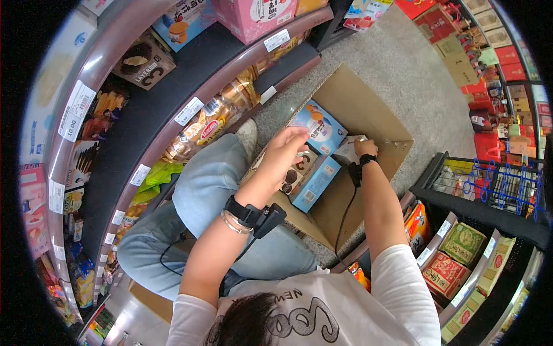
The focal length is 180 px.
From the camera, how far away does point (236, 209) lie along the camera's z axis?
0.266 meters

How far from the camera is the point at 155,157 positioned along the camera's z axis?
1.259 ft

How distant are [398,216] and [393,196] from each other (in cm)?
5.1

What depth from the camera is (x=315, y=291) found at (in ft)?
0.783

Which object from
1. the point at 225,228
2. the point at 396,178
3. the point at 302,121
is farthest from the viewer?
the point at 396,178

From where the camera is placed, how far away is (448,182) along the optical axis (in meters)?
0.710

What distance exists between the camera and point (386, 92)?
0.847 m

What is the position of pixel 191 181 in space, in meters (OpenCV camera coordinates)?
(-0.179, 0.016, 0.293)

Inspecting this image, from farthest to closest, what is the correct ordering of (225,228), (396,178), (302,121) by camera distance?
1. (396,178)
2. (302,121)
3. (225,228)

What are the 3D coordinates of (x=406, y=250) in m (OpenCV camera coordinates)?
(0.189, 0.125, 0.222)

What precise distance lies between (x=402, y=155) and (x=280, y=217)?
0.390m

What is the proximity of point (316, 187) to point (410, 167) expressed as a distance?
72.8cm

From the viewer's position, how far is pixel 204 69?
0.339 meters

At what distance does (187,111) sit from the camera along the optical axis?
363mm

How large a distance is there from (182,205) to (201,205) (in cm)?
4.1

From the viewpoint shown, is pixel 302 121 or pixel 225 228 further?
pixel 302 121

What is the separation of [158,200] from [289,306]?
2.327ft

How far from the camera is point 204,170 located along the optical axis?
12.90 inches

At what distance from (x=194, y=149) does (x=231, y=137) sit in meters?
0.149

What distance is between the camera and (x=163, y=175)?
1.648ft

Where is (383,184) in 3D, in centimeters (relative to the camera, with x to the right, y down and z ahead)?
(20.7, 2.5, 35.0)

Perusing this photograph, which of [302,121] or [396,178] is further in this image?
[396,178]
